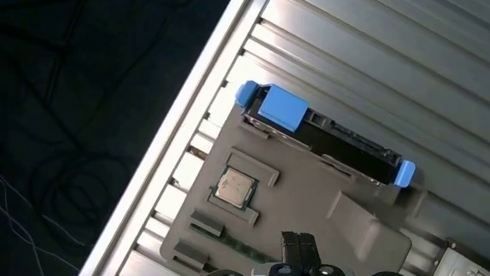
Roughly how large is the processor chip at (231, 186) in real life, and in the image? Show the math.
Actual size ≈ 3.5 cm
Edges: (219, 180), (250, 195)
Size in the image = √((250 − 219)² + (195 − 180)²) = 34 px
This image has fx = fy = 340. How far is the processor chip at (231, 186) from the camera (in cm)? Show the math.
Distance from the camera = focal length × actual size ÷ size in the image = 340 × 3.5 ÷ 34 = 35.0 cm
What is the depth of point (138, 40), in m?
1.186
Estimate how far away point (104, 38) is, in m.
1.180
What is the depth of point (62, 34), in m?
1.172
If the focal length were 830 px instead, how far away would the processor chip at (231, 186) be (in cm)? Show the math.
Distance from the camera = focal length × actual size ÷ size in the image = 830 × 3.5 ÷ 34 = 85.4 cm
